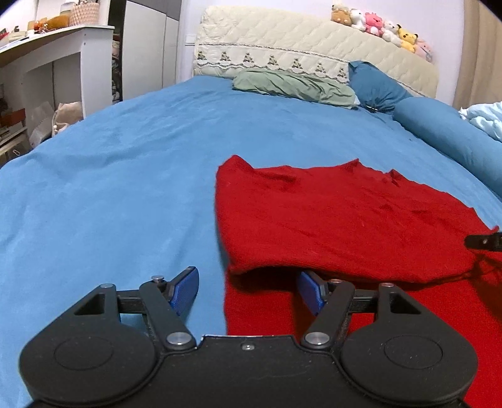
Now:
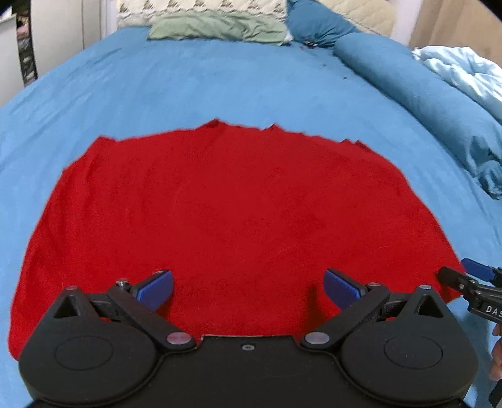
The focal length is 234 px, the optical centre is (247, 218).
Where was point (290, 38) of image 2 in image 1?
[358, 102]
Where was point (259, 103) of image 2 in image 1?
[369, 153]
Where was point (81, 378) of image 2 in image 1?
on the gripper
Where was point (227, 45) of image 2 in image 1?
[308, 104]
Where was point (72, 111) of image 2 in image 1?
[203, 128]
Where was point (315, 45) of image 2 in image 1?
[376, 110]
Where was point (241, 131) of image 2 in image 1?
[372, 170]
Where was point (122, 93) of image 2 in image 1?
[250, 125]
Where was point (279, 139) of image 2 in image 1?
[399, 179]
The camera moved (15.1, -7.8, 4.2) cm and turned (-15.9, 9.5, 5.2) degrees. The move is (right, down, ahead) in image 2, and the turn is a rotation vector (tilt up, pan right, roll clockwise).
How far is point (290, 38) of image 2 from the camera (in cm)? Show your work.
In image 1: (358, 102)
Lens distortion: too large to triangulate
Depth ~ 86.7 cm
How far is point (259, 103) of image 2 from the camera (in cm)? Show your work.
In image 1: (369, 153)
Lens distortion: too large to triangulate
Depth ~ 37.7 cm
